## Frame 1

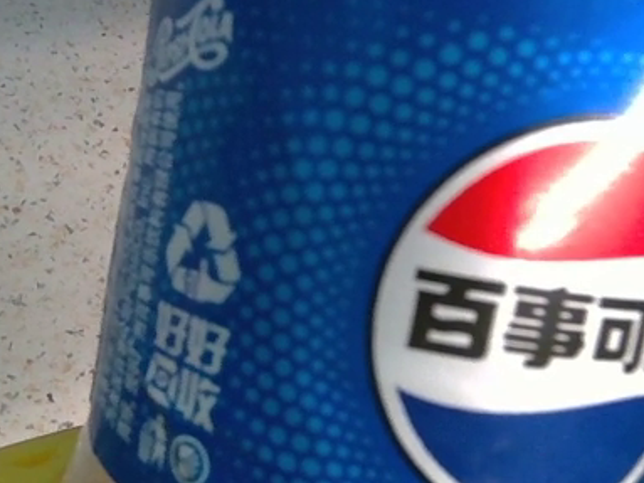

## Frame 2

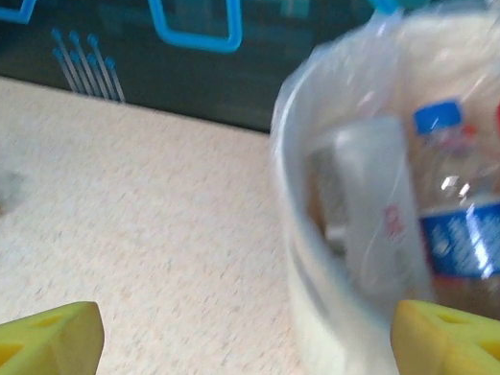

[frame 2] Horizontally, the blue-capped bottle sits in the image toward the right.
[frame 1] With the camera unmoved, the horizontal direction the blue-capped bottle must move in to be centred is left.
